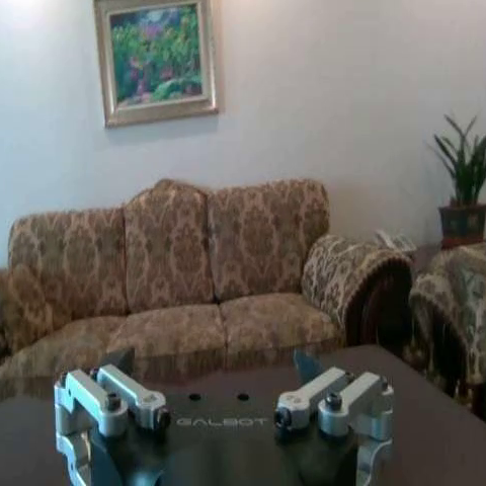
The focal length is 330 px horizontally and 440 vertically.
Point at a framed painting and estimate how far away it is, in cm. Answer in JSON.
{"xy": [154, 43], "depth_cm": 226.1}
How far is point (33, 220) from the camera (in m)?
2.10
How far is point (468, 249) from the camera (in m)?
1.23
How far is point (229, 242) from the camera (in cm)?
202.7
